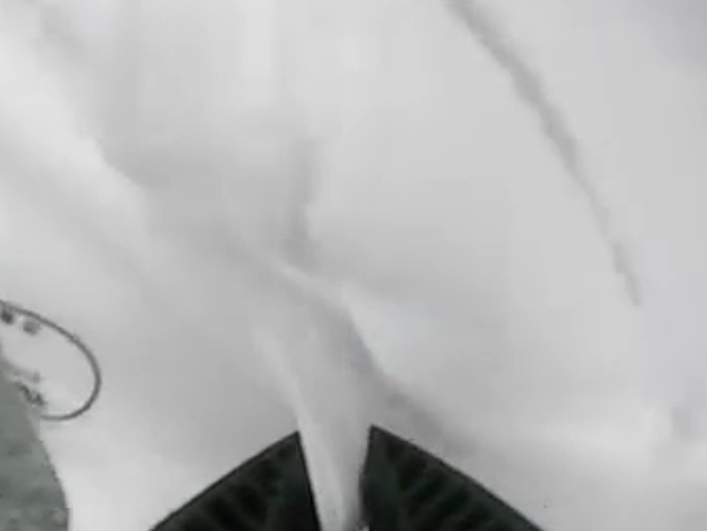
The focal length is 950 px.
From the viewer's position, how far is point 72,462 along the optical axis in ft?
0.463

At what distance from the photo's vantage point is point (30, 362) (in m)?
0.133

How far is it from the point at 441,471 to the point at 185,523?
0.104 ft

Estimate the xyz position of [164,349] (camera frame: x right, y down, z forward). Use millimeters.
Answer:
(-26, 12, 132)

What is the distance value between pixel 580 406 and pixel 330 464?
3.5 cm

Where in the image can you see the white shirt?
(575, 89)

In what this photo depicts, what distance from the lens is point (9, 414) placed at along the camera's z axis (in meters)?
0.140

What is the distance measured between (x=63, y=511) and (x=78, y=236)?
47 mm

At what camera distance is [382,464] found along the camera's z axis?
0.399 feet

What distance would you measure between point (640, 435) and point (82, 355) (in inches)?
3.04

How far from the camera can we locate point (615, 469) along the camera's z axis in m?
0.128

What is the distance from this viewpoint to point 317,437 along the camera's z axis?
130 mm

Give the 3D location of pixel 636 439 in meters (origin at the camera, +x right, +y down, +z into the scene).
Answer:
(0.039, 0.024, 0.127)

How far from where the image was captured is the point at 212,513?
11.1 centimetres

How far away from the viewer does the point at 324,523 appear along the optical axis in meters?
0.126
